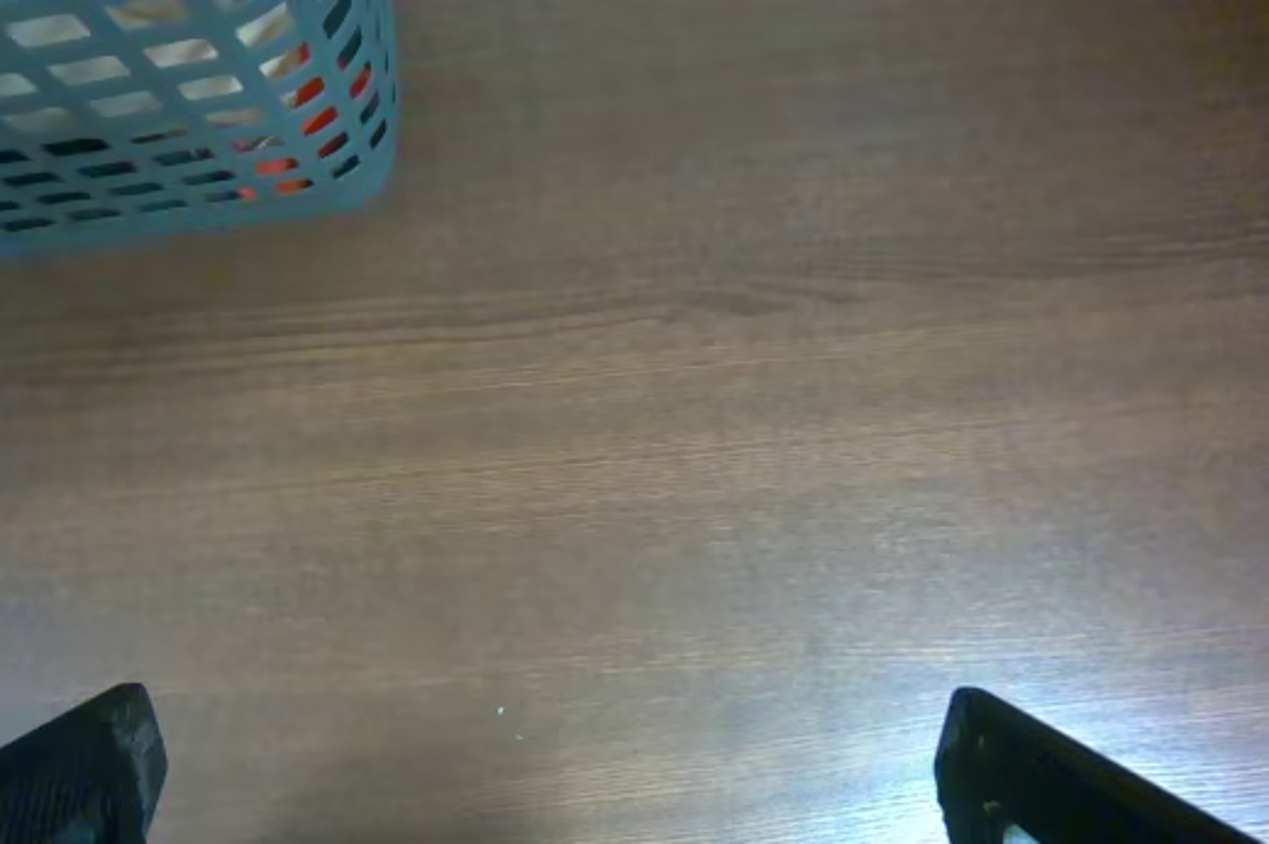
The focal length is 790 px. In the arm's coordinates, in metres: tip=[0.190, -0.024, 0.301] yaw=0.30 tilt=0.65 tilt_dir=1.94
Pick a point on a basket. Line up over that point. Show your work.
Basket: at (8, 125)
Spot straight below the gripper: (588, 638)
Offset right in the picture ≈ -0.233 m
Offset up in the picture ≈ 0.206 m
Picture right, in the arm's axes = (cos(yaw), sin(yaw)) = (cos(0.30), sin(0.30)) = (0.955, 0.296)
Picture up, in the arm's axes = (-sin(yaw), cos(yaw)) = (-0.296, 0.955)
Move = offset right × picture right + offset up × picture up = -0.233 × (0.955, 0.296) + 0.206 × (-0.296, 0.955) = (-0.283, 0.128) m
New position = tip + move = (0.190, -0.024) + (-0.283, 0.128) = (-0.093, 0.104) m
Distance to move = √((-0.283)² + 0.128²) = 0.311 m
Lined up to begin with (within 0.02 m)? 0.311 ≥ 0.02, so no
